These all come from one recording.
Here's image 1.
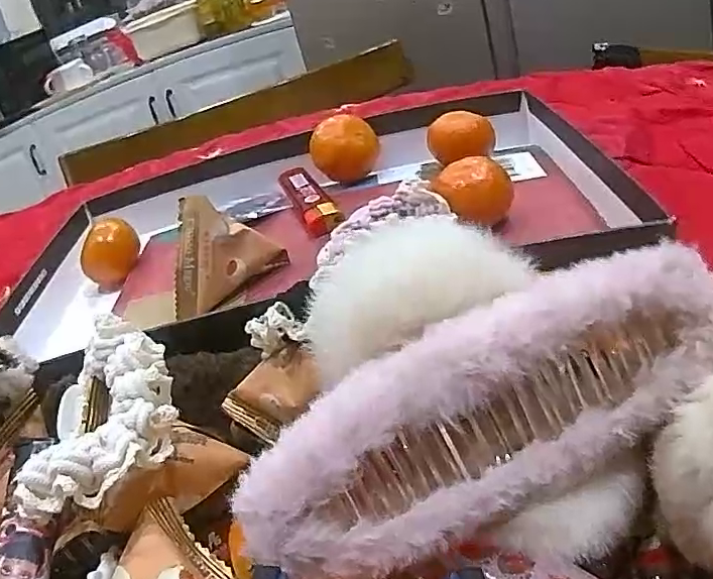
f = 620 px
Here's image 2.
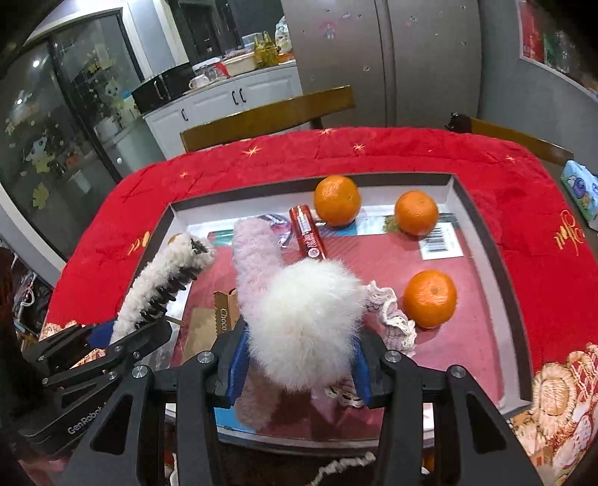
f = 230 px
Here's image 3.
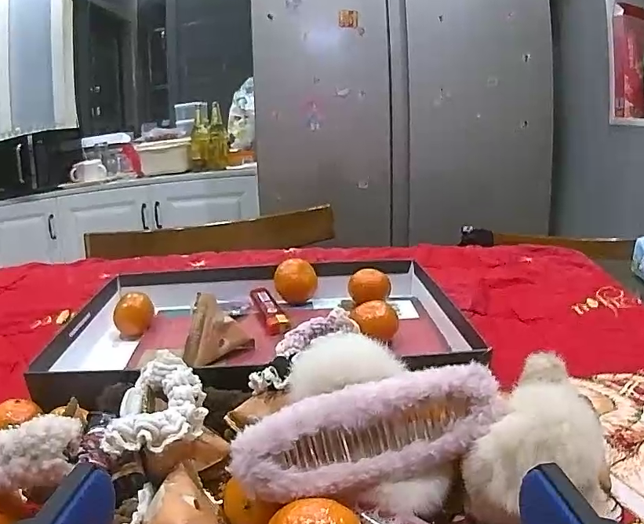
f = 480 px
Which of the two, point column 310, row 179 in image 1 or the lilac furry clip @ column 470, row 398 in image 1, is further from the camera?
Point column 310, row 179 in image 1.
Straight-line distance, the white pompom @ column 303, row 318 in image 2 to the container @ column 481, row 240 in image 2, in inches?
About 6.5 in.
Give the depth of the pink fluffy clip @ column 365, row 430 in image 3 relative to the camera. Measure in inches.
About 7.8 in.
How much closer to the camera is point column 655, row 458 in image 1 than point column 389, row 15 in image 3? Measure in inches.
45.1 in.
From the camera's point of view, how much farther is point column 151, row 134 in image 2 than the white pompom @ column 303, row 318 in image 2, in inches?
About 60.2 in.
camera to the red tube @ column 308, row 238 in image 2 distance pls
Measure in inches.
About 7.5 in.
